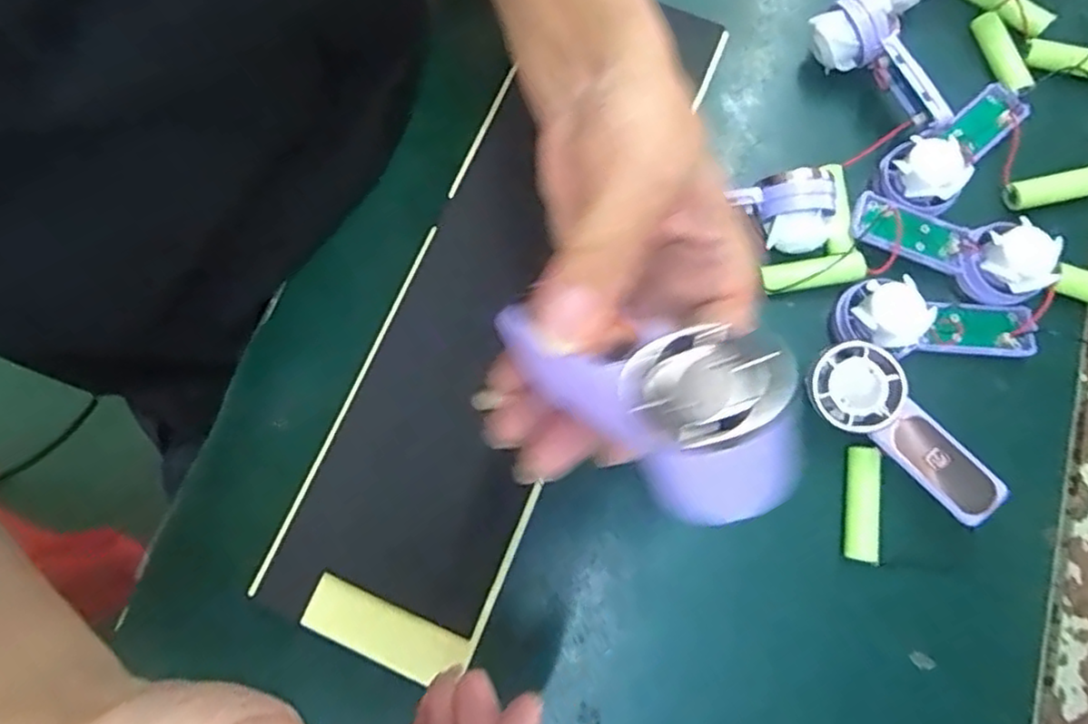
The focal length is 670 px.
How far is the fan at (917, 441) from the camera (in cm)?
30.2
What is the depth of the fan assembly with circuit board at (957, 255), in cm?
33.0
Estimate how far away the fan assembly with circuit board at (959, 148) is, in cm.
34.1
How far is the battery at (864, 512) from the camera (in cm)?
30.5
